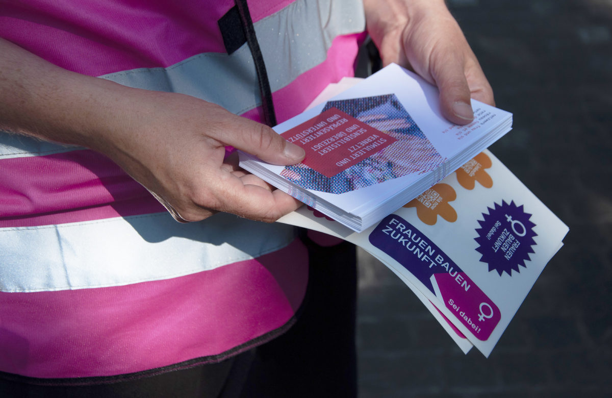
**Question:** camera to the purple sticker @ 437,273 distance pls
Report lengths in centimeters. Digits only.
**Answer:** 56.8

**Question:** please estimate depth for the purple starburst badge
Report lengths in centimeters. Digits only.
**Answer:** 61.3

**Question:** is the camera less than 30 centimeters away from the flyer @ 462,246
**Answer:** nope

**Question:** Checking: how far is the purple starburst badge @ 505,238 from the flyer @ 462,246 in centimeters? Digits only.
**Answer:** 4.5

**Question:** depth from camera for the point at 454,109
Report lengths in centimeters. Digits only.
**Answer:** 62.2

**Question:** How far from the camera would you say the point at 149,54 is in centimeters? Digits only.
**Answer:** 55.1

